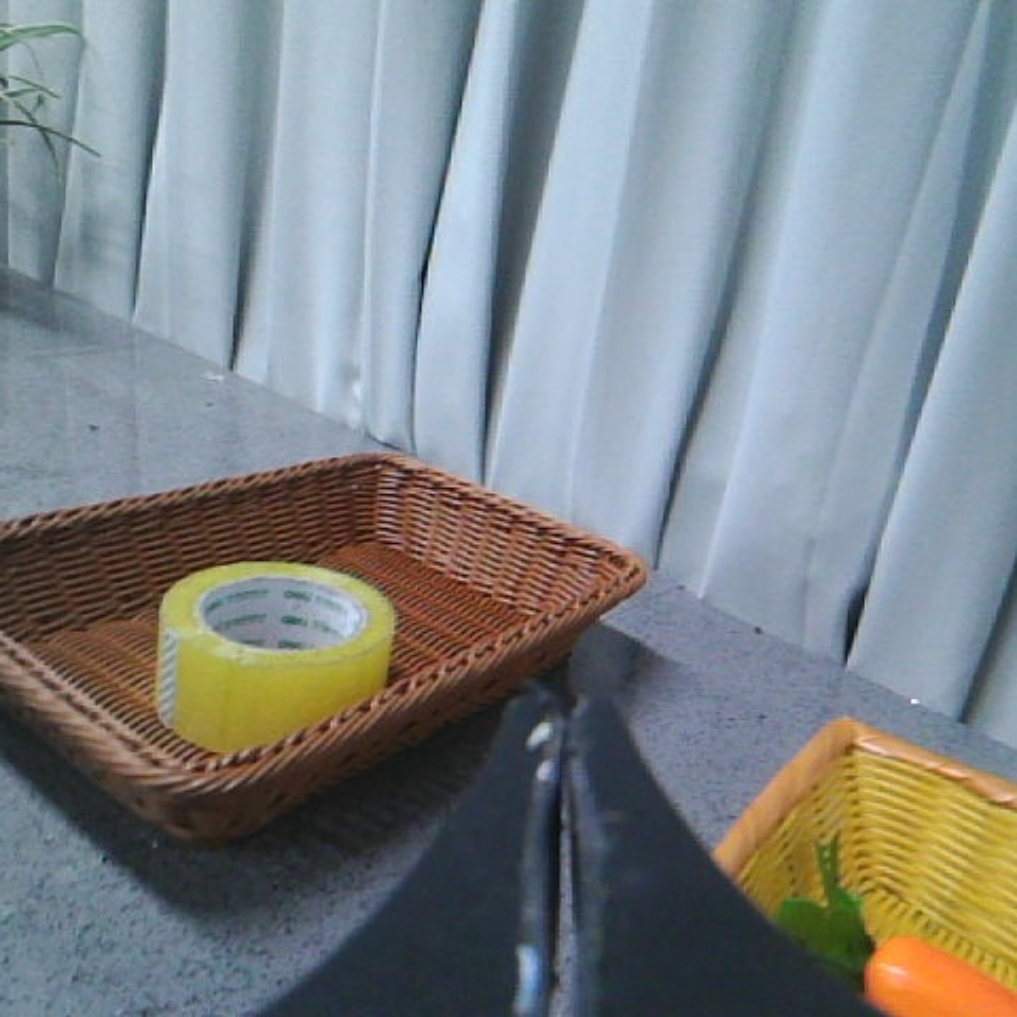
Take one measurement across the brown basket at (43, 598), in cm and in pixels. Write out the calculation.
True span ≈ 33.2 cm
Edge pixels: (0, 703), (645, 578)
Apparent span = √((645 - 0)² + (703 - 578)²) = 657 px
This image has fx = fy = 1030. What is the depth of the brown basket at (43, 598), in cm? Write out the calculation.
Depth = focal length × true span / apparent span = 1030 × 33.2 / 657 = 52.0 cm
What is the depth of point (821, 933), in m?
0.387
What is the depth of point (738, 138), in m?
0.693
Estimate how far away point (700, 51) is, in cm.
68.9
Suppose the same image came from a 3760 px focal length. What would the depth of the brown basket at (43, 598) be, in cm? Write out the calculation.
Depth = focal length × true span / apparent span = 3760 × 33.2 / 657 = 190.0 cm
